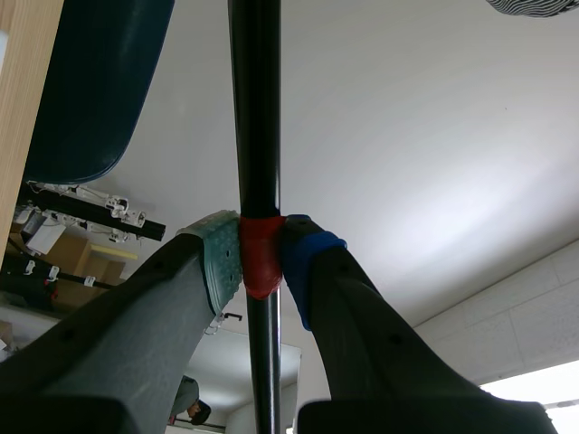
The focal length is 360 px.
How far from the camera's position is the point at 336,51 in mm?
1055

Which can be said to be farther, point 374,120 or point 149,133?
point 149,133

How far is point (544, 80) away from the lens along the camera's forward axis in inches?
41.97

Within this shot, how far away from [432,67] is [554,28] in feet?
1.03

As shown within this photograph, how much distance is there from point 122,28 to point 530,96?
3.868 ft

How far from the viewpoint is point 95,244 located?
2.05m

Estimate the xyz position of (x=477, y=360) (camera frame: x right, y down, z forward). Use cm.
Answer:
(100.6, 80.4, 193.5)

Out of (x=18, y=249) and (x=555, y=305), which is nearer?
(x=18, y=249)

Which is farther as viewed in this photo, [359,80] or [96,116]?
[359,80]

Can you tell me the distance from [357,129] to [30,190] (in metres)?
1.42

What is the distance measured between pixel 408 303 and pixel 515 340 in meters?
0.64

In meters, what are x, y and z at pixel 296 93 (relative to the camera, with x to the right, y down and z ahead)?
(0.004, -0.406, 1.182)

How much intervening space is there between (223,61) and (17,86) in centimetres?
86.2

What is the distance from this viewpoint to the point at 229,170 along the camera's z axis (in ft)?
4.92

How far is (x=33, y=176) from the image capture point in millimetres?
426

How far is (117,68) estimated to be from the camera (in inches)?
18.25

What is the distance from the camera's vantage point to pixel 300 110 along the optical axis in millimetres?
1234

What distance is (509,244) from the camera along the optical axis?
1.70 metres

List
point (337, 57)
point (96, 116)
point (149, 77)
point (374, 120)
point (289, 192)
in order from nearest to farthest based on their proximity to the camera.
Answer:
point (96, 116) → point (149, 77) → point (337, 57) → point (374, 120) → point (289, 192)

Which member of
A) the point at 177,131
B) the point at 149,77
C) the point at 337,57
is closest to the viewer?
the point at 149,77

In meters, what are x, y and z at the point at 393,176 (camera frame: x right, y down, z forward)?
(0.400, -0.155, 1.435)

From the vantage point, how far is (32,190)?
1.52 meters

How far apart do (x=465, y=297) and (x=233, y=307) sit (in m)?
1.48
